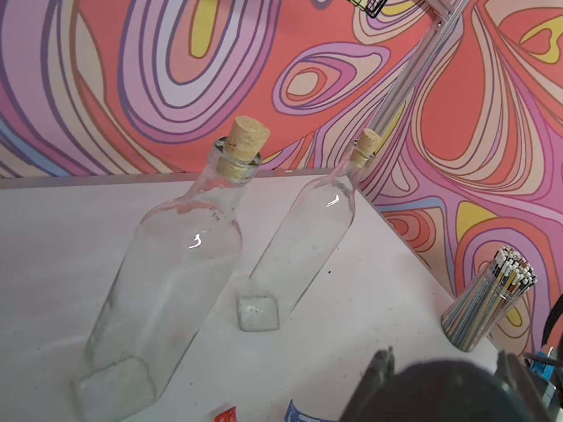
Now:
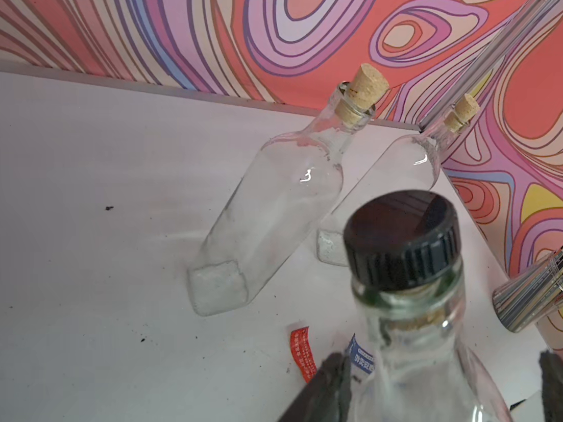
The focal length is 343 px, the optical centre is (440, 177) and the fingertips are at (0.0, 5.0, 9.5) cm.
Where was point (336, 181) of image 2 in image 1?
[236, 240]
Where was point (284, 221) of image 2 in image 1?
[180, 295]
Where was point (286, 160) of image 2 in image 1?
[170, 231]
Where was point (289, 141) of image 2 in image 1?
[170, 209]
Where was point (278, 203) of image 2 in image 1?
[172, 278]
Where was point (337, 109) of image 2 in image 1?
[218, 166]
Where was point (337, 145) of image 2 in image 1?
[228, 203]
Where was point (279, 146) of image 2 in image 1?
[160, 217]
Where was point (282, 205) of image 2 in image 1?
[174, 279]
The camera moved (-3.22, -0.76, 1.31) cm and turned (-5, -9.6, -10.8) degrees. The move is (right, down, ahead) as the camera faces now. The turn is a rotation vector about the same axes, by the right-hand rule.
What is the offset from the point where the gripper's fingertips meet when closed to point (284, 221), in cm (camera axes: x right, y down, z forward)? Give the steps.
In image 1: (180, 295)
Lens distortion: small
Without the rotation = (180, 295) rotated by (5, 9.6, 10.8) degrees = (252, 213)
Parallax in x = 252 - 284 = -32 px
Pixels from centre = 252 - 440 = -188 px
Depth = (focal length * move right - pixels from centre * move ahead) / parallax = (343 * (-3.22) - (-188) * 1.31) / (-32) = (-1104.46 - (-246.28)) / (-32) = -858.18 / (-32) = 26.8 cm
Right of the camera ≈ -12.2 cm
Down from the camera ≈ 3.2 cm
From the fingertips = (right, down, depth) - fingertips = (-12.2, 3.2, 26.8) - (0.0, 5.0, 9.5) = (-12.2, -1.8, 17.3) cm
Is that point where the fingertips would close? no
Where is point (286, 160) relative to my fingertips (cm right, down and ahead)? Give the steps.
In image 1: (170, 231)
Lens distortion: small
Without the rotation = (170, 231) rotated by (5, 9.6, 10.8) degrees = (252, 156)
Parallax in x = 252 - 286 = -34 px
Pixels from centre = 252 - 440 = -188 px
Depth = (focal length * move right - pixels from centre * move ahead) / parallax = (343 * (-3.22) - (-188) * 1.31) / (-34) = (-1104.46 - (-246.28)) / (-34) = -858.18 / (-34) = 25.2 cm
Right of the camera = (x - centre x) * depth / focal length = (286 - 440) * 25.2 / 343 = -11.3 cm
Down from the camera = (y - centre y) * depth / focal length = (160 - 177) * 25.2 / 343 = -1.2 cm
From the fingertips = (right, down, depth) - fingertips = (-11.3, -1.2, 25.2) - (0.0, 5.0, 9.5) = (-11.3, -6.2, 15.7) cm
Is that point where the fingertips would close? no
